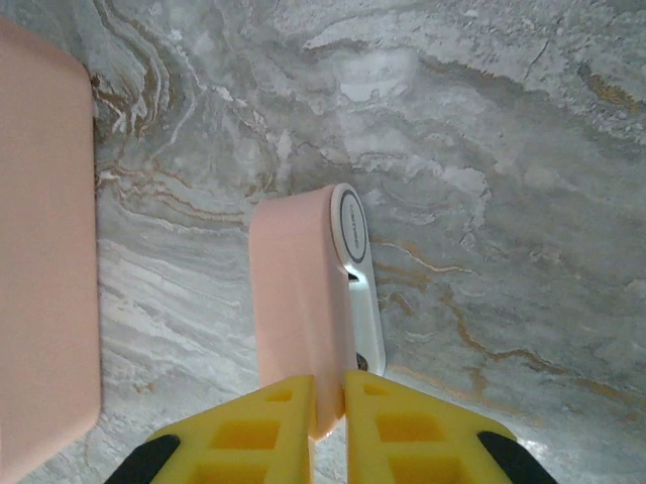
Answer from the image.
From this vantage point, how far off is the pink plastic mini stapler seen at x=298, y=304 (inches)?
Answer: 3.7 in.
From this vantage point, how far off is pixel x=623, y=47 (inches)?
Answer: 3.8 in.
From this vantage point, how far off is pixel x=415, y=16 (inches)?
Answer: 4.6 in.
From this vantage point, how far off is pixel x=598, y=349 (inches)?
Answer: 4.0 in.
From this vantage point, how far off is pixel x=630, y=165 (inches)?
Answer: 3.9 in.
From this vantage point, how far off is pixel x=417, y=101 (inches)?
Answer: 4.6 in.
